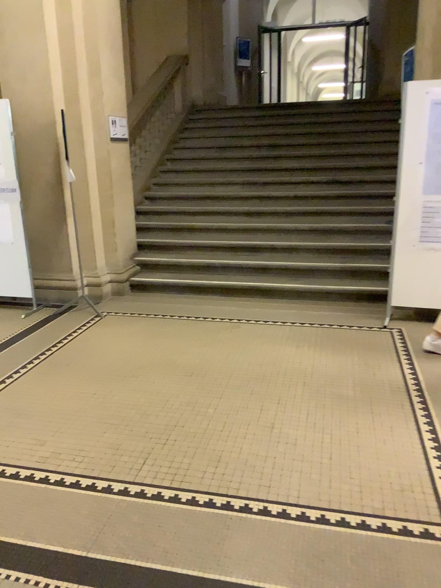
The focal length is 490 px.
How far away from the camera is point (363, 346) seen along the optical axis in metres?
3.72

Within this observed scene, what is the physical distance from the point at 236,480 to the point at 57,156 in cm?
360

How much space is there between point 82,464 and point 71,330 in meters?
1.96

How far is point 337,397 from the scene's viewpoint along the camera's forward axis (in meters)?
2.97

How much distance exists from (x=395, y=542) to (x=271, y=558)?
0.48 metres

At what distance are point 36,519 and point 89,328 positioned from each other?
231 cm

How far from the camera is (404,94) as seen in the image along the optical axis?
3.90 meters

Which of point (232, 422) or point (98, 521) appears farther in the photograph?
point (232, 422)

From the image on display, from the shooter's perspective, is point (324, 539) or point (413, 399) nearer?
point (324, 539)

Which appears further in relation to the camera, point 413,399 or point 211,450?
point 413,399

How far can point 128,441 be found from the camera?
2.56 m

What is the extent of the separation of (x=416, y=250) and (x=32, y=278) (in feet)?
11.8

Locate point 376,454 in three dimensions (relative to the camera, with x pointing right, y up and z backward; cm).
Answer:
(77, -82, -240)

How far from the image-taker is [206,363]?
11.5 ft

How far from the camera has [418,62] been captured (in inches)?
165

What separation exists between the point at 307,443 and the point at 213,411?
0.60m

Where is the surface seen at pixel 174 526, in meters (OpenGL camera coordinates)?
(-0.18, -0.96, -1.98)

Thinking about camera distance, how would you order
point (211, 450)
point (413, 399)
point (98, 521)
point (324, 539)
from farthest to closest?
1. point (413, 399)
2. point (211, 450)
3. point (98, 521)
4. point (324, 539)

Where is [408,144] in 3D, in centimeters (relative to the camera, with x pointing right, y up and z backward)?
(150, 114, -389)

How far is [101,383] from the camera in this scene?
10.6 ft

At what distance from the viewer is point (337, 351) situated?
144 inches

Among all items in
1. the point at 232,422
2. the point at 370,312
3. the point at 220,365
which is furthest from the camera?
the point at 370,312

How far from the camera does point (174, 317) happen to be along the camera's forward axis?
14.7 ft
